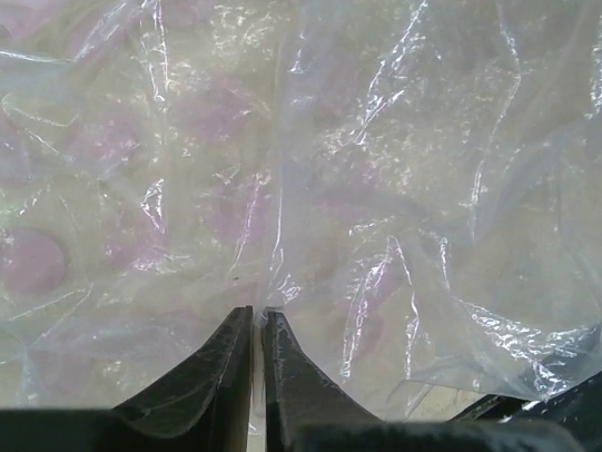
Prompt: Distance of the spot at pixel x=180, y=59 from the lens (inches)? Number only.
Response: 7

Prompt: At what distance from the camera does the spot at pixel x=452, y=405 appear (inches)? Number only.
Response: 9

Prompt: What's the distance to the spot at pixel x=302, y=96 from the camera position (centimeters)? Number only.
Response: 19

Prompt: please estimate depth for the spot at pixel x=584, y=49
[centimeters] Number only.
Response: 22

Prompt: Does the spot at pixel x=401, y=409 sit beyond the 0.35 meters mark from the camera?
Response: No.

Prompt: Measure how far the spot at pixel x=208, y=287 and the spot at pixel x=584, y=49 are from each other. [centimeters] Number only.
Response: 19

